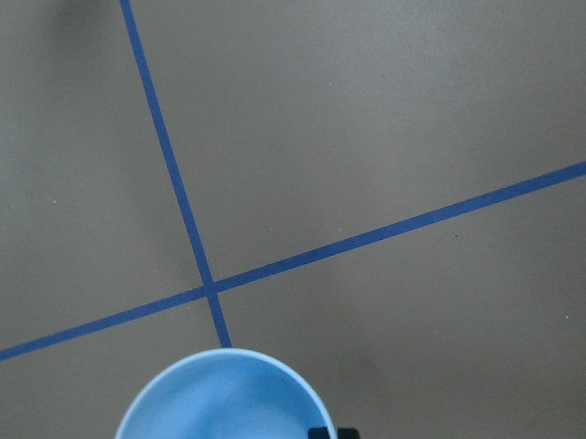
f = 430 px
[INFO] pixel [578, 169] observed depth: 33.1 cm
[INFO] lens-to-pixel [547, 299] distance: 33.1 cm
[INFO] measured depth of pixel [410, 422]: 34.8 cm
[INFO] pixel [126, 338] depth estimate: 40.5 cm
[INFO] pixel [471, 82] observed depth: 35.2 cm
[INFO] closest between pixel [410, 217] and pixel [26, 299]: pixel [410, 217]
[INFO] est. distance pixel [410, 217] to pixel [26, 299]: 38.0 cm
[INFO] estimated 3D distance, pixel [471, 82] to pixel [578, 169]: 10.7 cm
